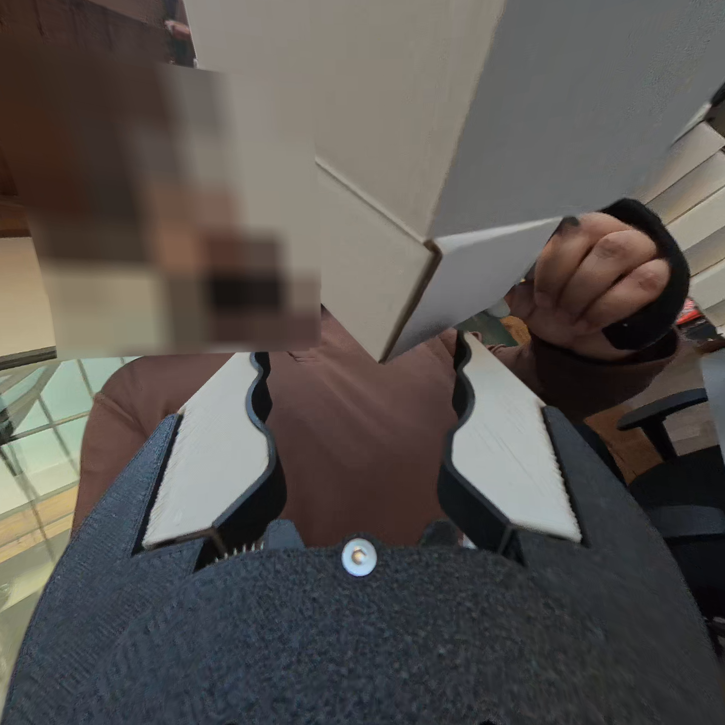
the spot at 418,135 distance from lens - 71 mm.
the spot at 594,436 vs the spot at 684,72 depth delta - 894 mm.
the spot at 708,615 camera depth - 594 mm.
